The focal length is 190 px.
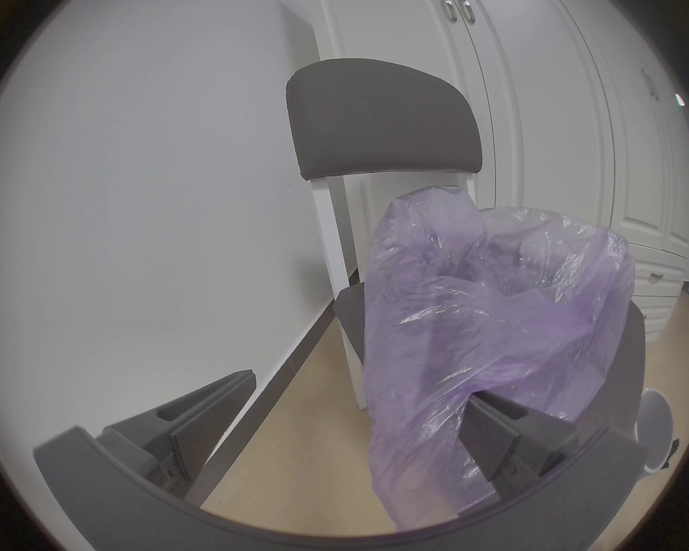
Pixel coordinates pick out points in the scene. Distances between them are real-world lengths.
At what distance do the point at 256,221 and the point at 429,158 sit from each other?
46.3 cm

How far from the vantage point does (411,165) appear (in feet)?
0.931

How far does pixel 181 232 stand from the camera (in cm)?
32.8

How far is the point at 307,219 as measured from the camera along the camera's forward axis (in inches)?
29.19

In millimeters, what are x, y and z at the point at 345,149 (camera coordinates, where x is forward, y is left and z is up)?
(234, -2, 170)

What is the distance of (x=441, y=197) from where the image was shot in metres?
0.207

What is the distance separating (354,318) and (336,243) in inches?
4.78

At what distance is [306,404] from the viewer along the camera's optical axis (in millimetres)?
545

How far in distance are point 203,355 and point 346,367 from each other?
0.472 metres

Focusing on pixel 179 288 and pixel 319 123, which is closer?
pixel 319 123

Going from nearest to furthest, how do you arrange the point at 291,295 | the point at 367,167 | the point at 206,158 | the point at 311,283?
the point at 367,167, the point at 206,158, the point at 291,295, the point at 311,283

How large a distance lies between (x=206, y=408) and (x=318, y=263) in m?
0.776

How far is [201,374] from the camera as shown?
13.94 inches

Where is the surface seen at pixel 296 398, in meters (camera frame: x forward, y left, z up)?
(0.571, 0.163, -0.415)

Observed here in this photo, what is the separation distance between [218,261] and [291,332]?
0.361 meters

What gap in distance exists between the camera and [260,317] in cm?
53.6

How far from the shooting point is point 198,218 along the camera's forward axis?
0.362m

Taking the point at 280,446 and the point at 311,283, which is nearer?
the point at 280,446

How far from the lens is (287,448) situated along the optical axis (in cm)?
41.6

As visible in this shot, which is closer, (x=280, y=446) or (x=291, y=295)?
(x=280, y=446)

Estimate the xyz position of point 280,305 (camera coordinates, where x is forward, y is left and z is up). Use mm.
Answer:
(615, 210, -98)

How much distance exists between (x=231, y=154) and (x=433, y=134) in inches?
18.93

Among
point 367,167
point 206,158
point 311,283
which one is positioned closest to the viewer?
point 367,167
